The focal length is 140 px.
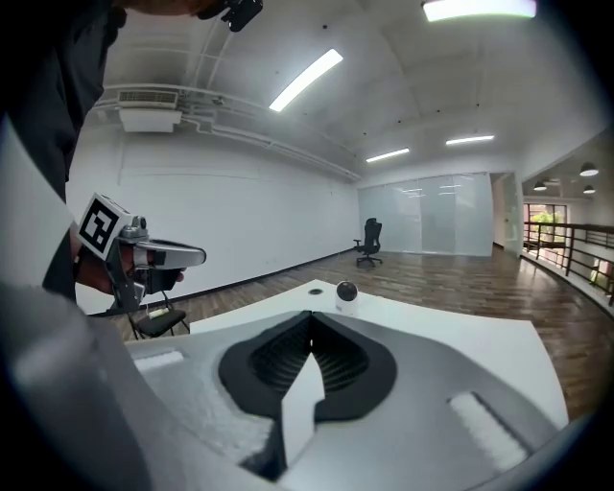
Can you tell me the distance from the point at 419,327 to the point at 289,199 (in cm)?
311.9

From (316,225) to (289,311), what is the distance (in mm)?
3334

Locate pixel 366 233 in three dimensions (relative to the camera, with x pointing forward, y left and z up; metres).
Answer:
(2.996, -1.198, 0.203)

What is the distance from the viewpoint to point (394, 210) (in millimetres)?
3929

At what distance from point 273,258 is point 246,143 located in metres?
2.343

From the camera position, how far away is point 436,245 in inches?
126.65

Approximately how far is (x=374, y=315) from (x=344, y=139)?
4.433 m

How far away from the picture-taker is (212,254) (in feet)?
7.037

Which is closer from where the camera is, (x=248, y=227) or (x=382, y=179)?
(x=248, y=227)

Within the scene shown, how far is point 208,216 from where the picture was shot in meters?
2.044

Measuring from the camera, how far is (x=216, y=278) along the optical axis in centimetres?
221.8

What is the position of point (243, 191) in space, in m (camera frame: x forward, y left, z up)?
(2.393, 1.192, 0.925)

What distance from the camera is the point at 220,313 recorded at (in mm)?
1580

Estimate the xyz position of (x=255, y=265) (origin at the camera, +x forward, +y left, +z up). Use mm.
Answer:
(2714, 1053, -432)

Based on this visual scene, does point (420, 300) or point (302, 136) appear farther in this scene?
point (302, 136)

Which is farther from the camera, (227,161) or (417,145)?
(417,145)

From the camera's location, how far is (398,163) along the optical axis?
358.8cm

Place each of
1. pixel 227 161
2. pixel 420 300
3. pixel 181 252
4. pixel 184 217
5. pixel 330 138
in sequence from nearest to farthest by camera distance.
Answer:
pixel 181 252, pixel 420 300, pixel 184 217, pixel 227 161, pixel 330 138

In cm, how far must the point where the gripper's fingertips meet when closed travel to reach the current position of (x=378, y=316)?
38.5

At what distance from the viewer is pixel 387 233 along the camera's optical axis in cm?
417.7

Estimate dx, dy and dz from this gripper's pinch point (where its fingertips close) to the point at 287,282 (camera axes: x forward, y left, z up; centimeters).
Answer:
(248.7, 40.6, -66.9)

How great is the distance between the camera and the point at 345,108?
2.292 meters

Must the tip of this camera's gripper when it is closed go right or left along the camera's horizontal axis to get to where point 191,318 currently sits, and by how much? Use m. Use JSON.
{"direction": "left", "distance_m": 1.464}

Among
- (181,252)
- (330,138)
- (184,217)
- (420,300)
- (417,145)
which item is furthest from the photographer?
(417,145)

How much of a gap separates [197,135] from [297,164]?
2141 millimetres

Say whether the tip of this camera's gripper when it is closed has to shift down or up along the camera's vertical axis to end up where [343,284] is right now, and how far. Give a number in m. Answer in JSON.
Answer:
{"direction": "down", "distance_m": 0.066}

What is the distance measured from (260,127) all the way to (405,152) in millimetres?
3873
